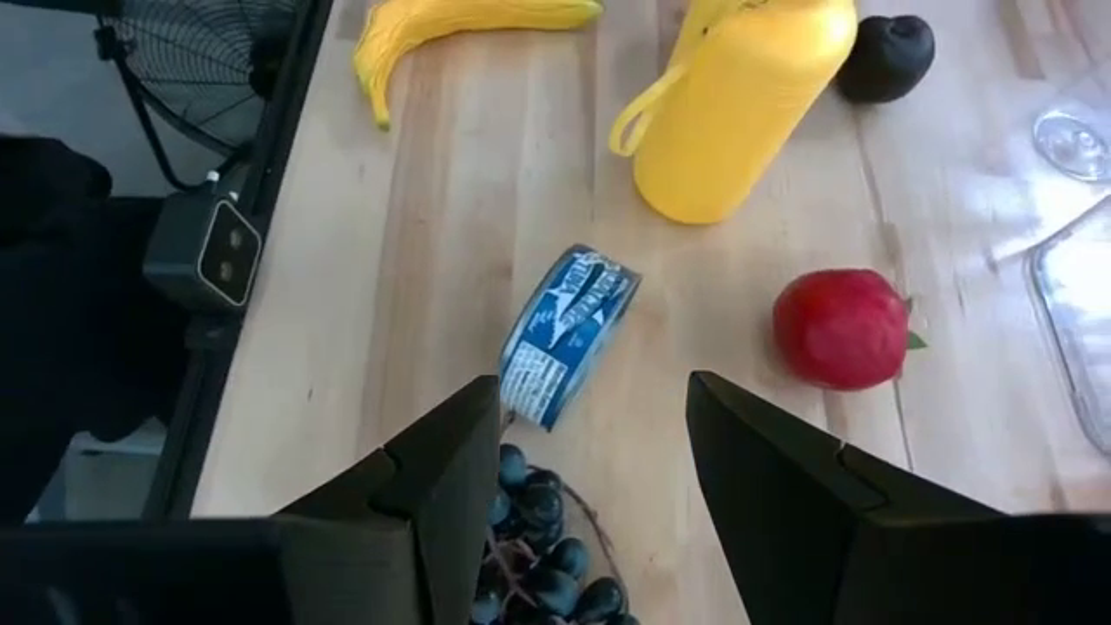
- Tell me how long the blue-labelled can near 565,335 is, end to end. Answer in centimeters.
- 7.7 centimeters.
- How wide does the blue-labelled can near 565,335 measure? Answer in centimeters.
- 3.5 centimeters.
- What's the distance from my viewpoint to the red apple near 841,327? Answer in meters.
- 0.269 meters.
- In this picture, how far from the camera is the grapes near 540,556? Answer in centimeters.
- 24.6 centimeters.
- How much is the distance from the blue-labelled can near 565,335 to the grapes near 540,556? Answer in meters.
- 0.100 meters.
